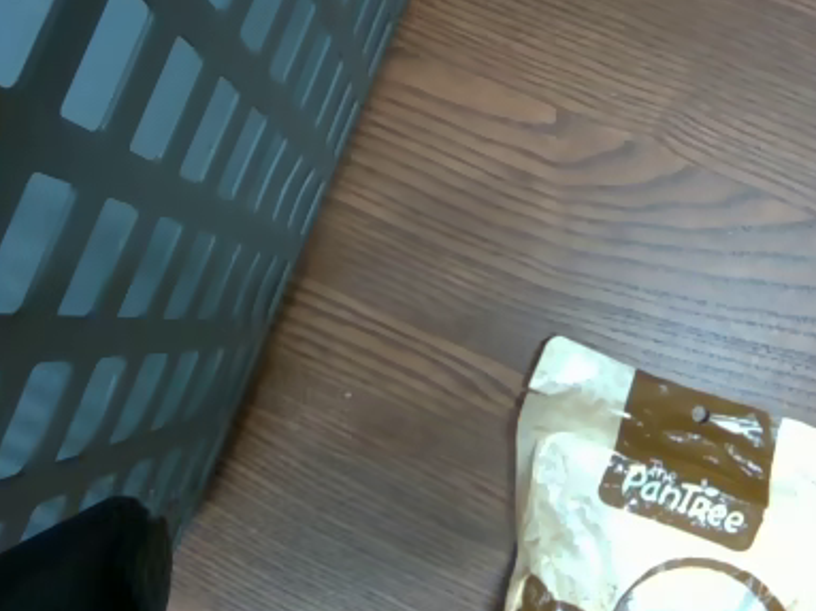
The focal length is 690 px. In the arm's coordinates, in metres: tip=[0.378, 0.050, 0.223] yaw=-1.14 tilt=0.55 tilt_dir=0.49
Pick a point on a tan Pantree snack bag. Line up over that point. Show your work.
Tan Pantree snack bag: at (693, 499)
Spot straight below the gripper: (505, 415)
Gap right in the picture ≈ 0.081 m
Gap up in the picture ≈ -0.034 m
Picture right, in the arm's axes = (cos(yaw), sin(yaw)) = (cos(-1.14), sin(-1.14)) = (0.418, -0.909)
Picture up, in the arm's axes = (-sin(yaw), cos(yaw)) = (0.909, 0.418)
Move = gap right · picture right + gap up · picture up = 0.081 · (0.418, -0.909) + (-0.034) · (0.909, 0.418) = (0.003, -0.088) m
Target = tip + move = (0.378, 0.050) + (0.003, -0.088) = (0.381, -0.038) m
Distance to move = √(0.003² + (-0.088)²) = 0.088 m
Lined up before the move (within 0.02 m)? 0.088 ≥ 0.02, so no
